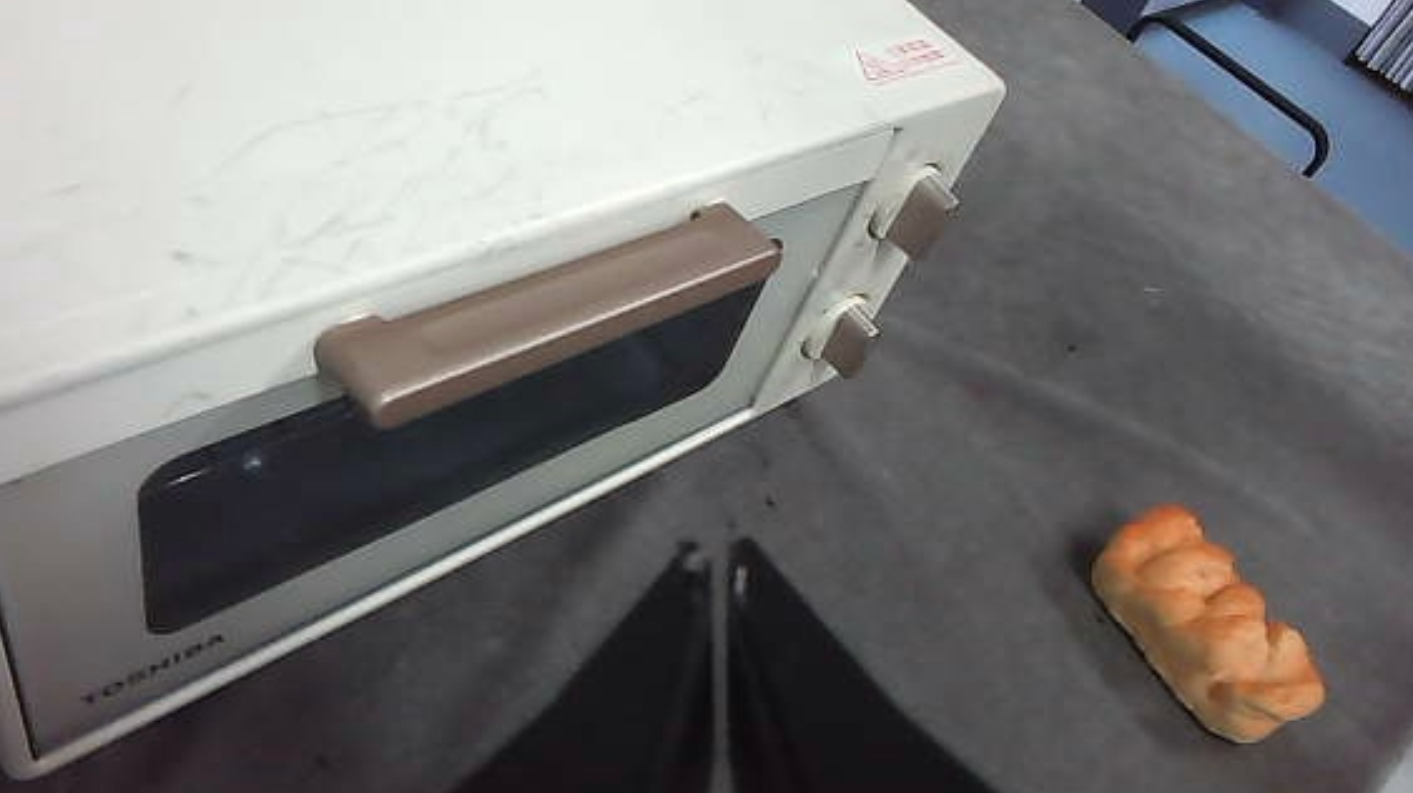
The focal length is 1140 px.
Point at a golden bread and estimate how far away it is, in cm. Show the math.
Pixel: (1203, 621)
Opposite edges: (1156, 673), (1254, 587)
Size in pixels = √((1254 - 1156)² + (673 - 587)²) = 130 px
Actual size ≈ 5.8 cm
Depth = focal length × actual size / size in pixels = 1140 × 5.8 / 130 = 50.9 cm
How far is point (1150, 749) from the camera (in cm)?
49.9
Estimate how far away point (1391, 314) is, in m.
0.816
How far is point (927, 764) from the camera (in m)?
0.076
